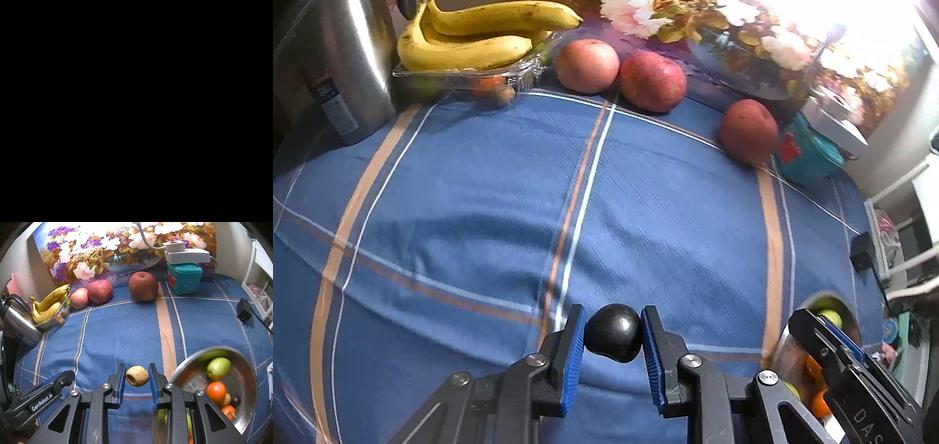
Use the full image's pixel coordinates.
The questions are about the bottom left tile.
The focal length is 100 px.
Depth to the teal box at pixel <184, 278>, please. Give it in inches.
About 8 inches

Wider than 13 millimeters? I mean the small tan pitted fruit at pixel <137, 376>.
Yes

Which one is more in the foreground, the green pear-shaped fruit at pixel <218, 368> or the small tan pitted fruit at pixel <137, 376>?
The small tan pitted fruit

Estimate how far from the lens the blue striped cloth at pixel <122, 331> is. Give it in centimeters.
About 23 centimeters

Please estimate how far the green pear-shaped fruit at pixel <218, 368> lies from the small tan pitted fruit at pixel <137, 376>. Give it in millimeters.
About 139 millimeters

